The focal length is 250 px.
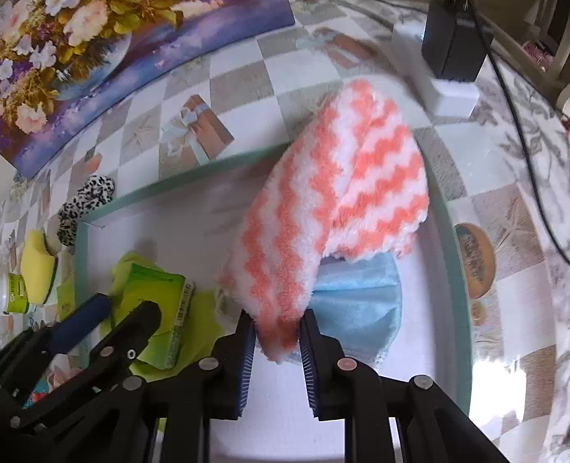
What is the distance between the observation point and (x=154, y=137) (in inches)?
8.98

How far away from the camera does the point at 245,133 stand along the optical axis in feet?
0.656

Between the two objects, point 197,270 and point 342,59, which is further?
point 342,59

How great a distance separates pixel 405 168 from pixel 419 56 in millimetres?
143

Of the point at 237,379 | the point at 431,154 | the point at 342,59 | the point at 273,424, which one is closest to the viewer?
the point at 237,379

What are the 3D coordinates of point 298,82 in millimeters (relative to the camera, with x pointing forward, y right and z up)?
(205, 14, 138)

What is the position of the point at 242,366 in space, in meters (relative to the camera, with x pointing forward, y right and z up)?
(0.077, -0.014, -0.046)

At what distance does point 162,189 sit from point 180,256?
0.180ft

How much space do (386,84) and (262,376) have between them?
0.257 metres

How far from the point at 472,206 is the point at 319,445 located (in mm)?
202

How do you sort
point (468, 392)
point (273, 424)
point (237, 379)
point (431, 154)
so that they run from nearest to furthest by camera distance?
1. point (237, 379)
2. point (468, 392)
3. point (273, 424)
4. point (431, 154)

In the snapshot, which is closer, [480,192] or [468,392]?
[468,392]

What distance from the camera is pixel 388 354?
13.4cm

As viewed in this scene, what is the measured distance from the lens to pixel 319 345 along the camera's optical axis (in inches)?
3.40

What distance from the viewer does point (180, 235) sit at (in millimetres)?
185

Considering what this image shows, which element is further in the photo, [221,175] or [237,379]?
[221,175]

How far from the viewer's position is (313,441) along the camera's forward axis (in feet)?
0.414

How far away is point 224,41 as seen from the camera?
0.252 meters

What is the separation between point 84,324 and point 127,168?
0.575 feet

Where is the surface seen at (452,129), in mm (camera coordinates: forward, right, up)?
(169, 143, 89)

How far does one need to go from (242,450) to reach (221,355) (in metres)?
0.127

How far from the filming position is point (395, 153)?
12.0cm

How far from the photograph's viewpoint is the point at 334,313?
117 mm
